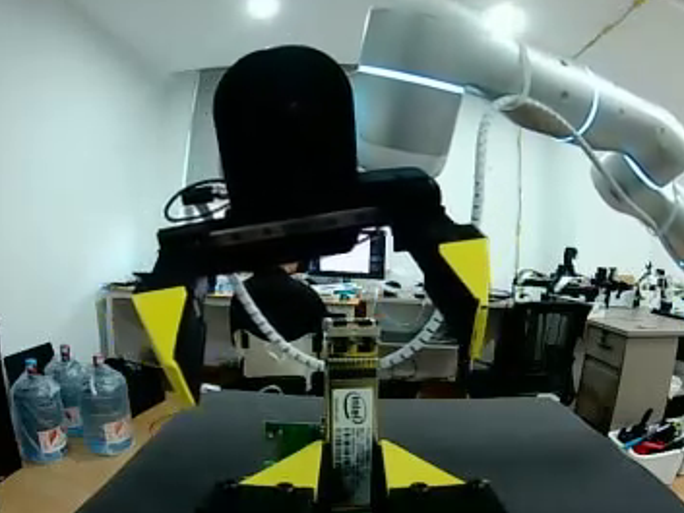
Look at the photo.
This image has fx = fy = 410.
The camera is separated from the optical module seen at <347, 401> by 117 mm.
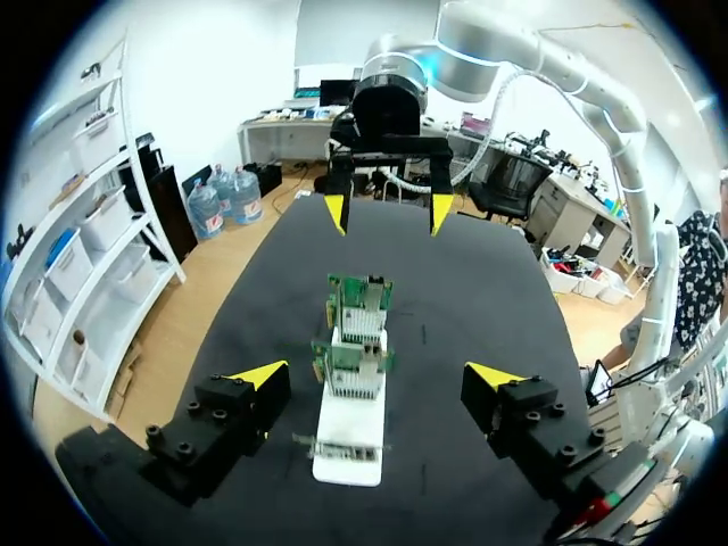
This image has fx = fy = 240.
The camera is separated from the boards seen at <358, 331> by 289 mm.
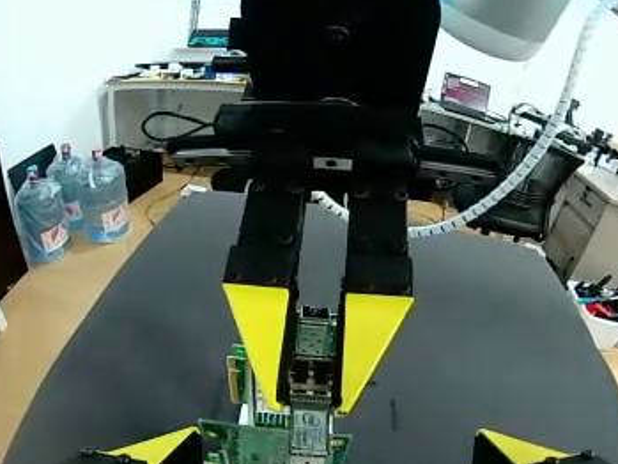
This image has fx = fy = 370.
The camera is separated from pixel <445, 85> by 2396 mm.
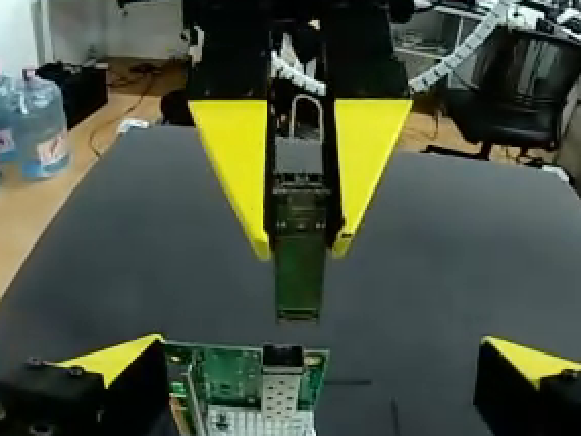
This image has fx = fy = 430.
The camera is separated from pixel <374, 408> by 292 mm.
